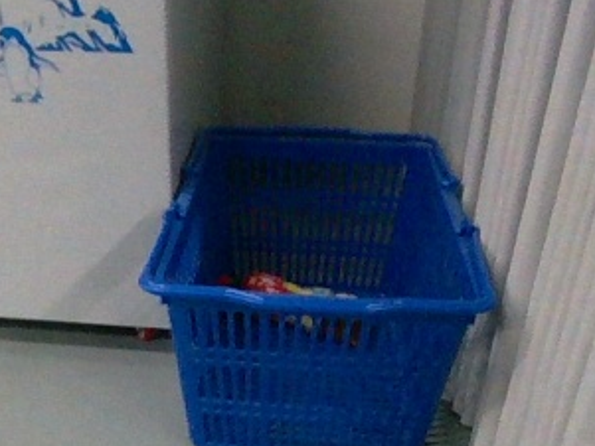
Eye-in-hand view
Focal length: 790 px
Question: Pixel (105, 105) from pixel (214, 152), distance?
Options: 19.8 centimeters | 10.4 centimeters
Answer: 19.8 centimeters

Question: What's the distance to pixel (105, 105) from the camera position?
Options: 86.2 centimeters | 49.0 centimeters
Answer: 86.2 centimeters

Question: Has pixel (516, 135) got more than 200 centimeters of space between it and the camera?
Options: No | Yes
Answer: No

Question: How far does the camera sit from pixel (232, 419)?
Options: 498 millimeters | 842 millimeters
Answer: 842 millimeters

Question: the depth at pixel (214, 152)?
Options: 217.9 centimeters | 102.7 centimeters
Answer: 102.7 centimeters

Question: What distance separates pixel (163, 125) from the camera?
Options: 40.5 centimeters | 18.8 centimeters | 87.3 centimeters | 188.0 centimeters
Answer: 87.3 centimeters

